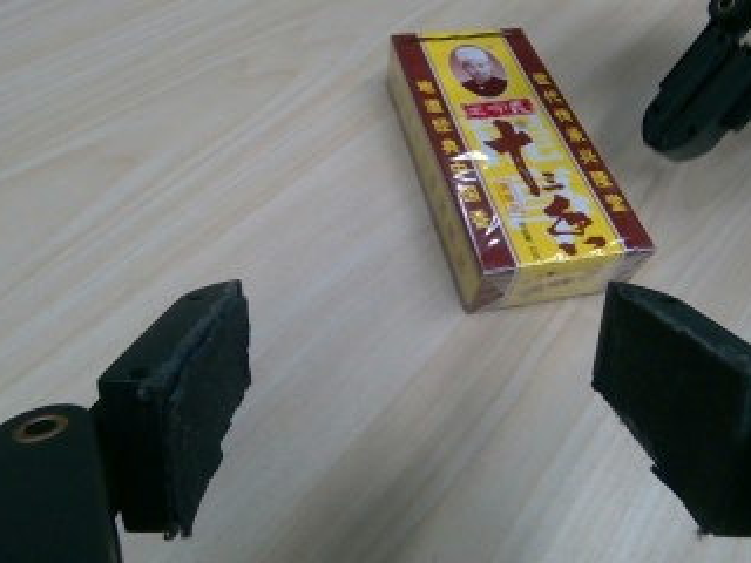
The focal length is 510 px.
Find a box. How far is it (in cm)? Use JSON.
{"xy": [540, 231], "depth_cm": 16.0}
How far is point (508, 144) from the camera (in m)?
0.180
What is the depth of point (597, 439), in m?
0.150
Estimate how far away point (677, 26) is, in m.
0.271
